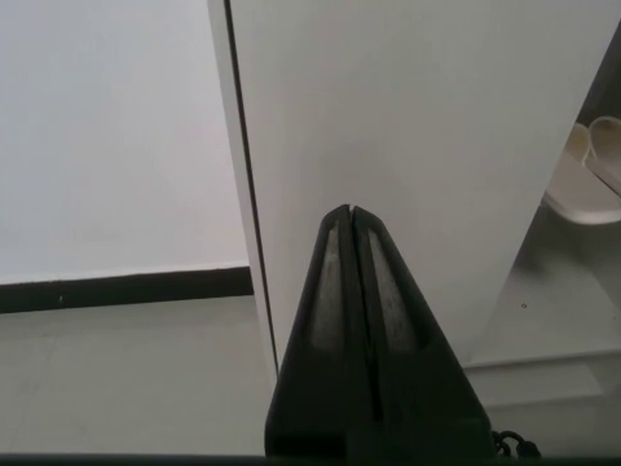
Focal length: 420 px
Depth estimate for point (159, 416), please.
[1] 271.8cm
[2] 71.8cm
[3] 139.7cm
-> 2
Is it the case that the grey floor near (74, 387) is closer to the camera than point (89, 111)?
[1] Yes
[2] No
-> 2
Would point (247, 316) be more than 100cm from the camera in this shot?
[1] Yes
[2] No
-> 2
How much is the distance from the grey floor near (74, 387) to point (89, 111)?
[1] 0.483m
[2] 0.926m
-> 1
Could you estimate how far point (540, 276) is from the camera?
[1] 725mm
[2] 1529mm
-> 1
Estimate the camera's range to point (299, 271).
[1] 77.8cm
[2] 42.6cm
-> 2
